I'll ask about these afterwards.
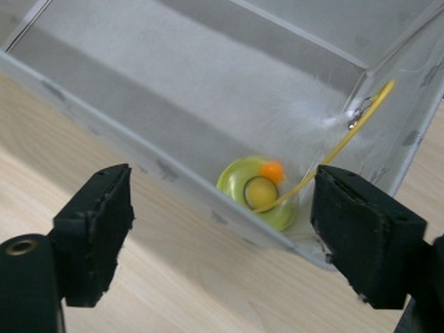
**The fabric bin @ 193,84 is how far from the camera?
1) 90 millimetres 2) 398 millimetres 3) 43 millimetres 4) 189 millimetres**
2

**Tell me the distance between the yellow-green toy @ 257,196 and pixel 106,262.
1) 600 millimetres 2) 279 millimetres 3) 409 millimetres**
2

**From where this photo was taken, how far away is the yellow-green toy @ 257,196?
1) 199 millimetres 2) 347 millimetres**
2

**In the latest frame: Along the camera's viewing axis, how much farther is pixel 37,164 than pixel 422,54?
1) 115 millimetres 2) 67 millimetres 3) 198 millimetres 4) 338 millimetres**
1

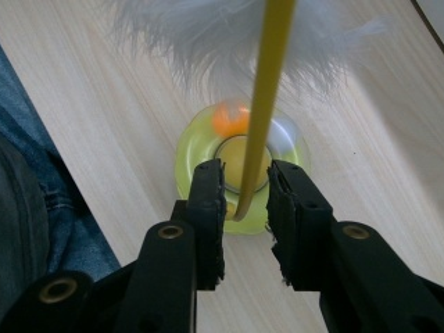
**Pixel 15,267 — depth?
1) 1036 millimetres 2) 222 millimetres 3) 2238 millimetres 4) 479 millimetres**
2

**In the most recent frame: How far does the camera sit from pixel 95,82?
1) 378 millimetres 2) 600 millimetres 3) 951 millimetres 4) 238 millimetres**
4

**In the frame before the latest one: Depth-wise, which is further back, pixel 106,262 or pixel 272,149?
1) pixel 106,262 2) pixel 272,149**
2

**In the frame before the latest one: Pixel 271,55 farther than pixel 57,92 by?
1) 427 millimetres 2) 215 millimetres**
2

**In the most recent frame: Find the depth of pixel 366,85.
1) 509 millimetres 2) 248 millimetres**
2

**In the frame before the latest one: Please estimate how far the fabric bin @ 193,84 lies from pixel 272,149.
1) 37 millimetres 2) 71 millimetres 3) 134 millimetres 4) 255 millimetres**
3

